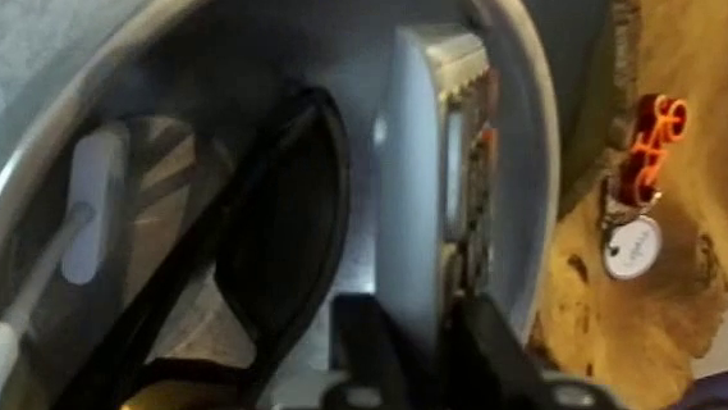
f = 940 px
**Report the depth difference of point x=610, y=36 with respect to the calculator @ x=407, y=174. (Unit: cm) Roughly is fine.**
Approx. 20 cm.

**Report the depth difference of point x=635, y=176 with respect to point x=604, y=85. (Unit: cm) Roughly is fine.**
Approx. 7 cm.

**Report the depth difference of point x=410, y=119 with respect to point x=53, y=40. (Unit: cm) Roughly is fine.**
Approx. -7 cm.

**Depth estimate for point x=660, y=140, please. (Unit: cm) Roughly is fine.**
Approx. 45 cm.

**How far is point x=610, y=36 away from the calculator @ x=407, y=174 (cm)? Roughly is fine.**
Approx. 22 cm.

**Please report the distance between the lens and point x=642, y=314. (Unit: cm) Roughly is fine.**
Approx. 47 cm.

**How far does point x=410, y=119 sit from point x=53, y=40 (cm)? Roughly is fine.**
Approx. 11 cm.

